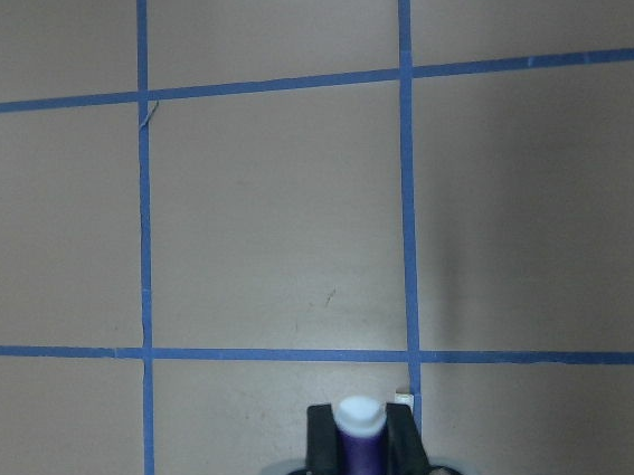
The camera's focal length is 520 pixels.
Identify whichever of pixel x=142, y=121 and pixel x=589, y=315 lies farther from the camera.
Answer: pixel x=142, y=121
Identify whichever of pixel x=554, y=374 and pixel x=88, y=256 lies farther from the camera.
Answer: pixel x=88, y=256
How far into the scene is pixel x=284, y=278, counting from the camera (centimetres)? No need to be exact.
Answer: 45 cm
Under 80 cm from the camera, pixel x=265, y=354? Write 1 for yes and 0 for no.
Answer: 1
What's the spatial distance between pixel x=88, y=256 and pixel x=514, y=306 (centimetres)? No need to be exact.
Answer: 38 cm
